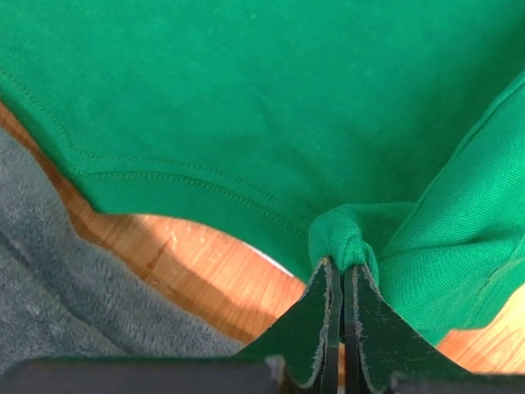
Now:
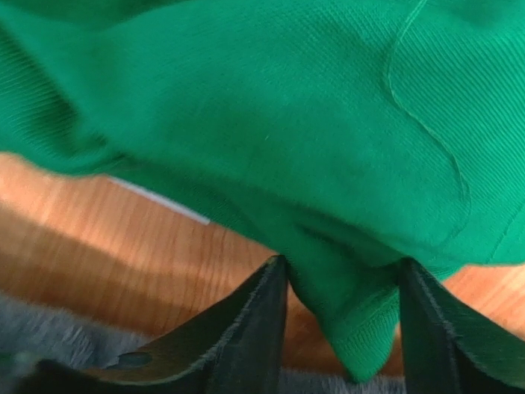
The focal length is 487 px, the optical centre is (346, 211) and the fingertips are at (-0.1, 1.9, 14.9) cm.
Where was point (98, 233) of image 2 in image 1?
[220, 278]
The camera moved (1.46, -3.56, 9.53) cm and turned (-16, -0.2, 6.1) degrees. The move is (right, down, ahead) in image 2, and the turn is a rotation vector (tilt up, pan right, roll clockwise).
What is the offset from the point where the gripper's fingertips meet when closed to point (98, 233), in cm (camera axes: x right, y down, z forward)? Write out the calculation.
Same point in image 1: (220, 278)
Lens distortion: small
With the camera's turn undone = (220, 278) rotated by (16, 0.2, -6.1) degrees = (223, 154)
Shift in x = 223 - 98 = 125 px
Pixels from centre = 223 - 346 = -123 px
Depth = (focal length · move right - pixels from centre · move ahead) / shift = (487 · 1.46 - (-123) · 9.53) / 125 = (711.02 - (-1172.19)) / 125 = 1883.21 / 125 = 15.1 cm
Right of the camera = (x - centre x) · depth / focal length = (98 - 346) · 15.1 / 487 = -7.7 cm
Down from the camera = (y - centre y) · depth / focal length = (233 - 211) · 15.1 / 487 = 0.7 cm
From the fingertips = (right, down, depth) - fingertips = (-7.7, 0.7, 15.1) - (-0.1, 1.9, 14.9) = (-7.6, -1.2, 0.2) cm
Is that point where the fingertips would close? no
